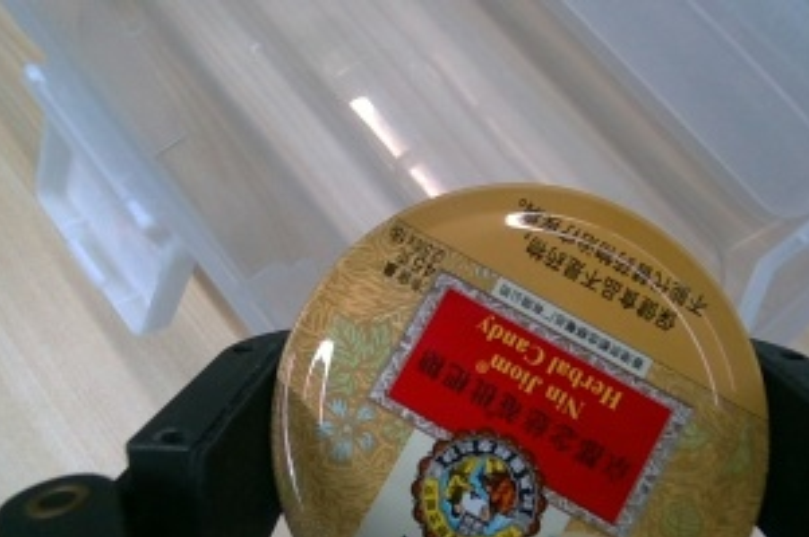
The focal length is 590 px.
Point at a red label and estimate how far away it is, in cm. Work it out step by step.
Pixel: (485, 379)
Edges: (420, 341), (640, 466)
Size in pixels = sqrt((640 - 420)^2 + (466 - 341)^2) = 253 px
Real size ≈ 3.4 cm
Depth = focal length * real size / size in pixels = 590 * 3.4 / 253 = 7.9 cm
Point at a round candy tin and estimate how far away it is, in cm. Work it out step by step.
Pixel: (522, 436)
Edges: (275, 413), (764, 413)
Size in pixels = 764 - 275 = 489 px
Real size ≈ 6.7 cm
Depth = focal length * real size / size in pixels = 590 * 6.7 / 489 = 8.1 cm
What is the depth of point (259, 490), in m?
0.079
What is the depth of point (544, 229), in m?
0.081
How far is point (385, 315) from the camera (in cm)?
8.0
